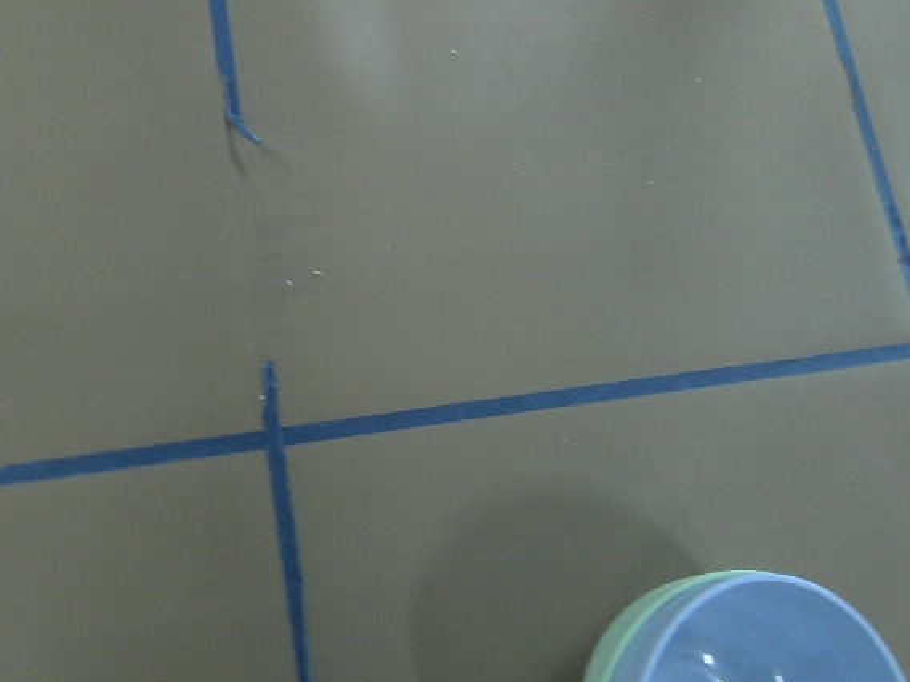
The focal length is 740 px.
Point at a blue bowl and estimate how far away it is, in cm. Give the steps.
Pixel: (761, 642)
Opposite edges: (628, 643), (883, 643)
Size in the image = 883 - 628 = 255 px
Real size ≈ 12.2 cm
Depth = focal length * real size / size in the image = 740 * 12.2 / 255 = 35.4 cm
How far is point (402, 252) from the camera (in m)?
0.412
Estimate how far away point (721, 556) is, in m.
0.405
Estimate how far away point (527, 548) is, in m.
0.391
